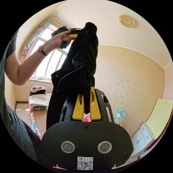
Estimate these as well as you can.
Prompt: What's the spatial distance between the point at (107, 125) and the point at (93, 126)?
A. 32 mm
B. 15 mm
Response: B

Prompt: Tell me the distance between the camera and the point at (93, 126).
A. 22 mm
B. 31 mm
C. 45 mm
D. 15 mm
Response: C

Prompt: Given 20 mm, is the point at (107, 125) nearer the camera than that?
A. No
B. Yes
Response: A

